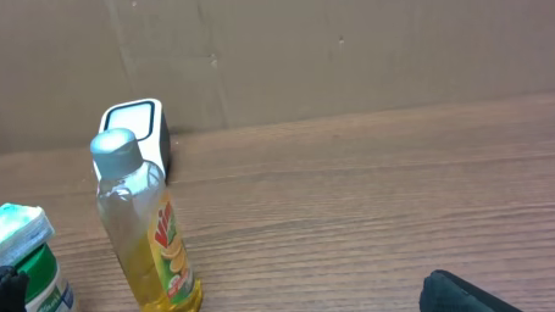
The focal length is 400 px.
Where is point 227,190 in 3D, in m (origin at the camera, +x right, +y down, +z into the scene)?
(-0.062, 0.042, 0.481)

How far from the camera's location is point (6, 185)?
0.585m

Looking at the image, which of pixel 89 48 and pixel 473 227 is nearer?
pixel 473 227

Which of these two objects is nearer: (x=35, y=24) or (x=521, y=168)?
(x=521, y=168)

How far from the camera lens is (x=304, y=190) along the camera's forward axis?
0.458 m

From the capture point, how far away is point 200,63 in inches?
23.73

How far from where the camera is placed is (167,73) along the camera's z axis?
61.5cm

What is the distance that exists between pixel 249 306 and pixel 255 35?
392 millimetres

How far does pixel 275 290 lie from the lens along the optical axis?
33.4 centimetres

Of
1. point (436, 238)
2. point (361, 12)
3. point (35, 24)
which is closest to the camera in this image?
point (436, 238)

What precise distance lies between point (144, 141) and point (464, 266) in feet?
1.218

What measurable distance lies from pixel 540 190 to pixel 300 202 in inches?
8.95

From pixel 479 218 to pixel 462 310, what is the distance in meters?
0.330

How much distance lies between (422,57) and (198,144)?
0.350 m

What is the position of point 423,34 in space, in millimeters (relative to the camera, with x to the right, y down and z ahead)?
(197, -166, 557)

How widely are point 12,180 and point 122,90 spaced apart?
0.760 ft

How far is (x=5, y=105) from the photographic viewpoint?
673 mm

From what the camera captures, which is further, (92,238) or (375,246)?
(92,238)

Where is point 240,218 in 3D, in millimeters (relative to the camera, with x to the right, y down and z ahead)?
(-41, 68, 428)

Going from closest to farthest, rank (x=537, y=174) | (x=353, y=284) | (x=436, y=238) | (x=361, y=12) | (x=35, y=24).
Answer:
(x=353, y=284)
(x=436, y=238)
(x=537, y=174)
(x=361, y=12)
(x=35, y=24)

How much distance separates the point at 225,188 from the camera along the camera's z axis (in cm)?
48.8

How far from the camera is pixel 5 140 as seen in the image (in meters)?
0.711

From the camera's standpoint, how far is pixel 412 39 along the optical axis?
56.2cm
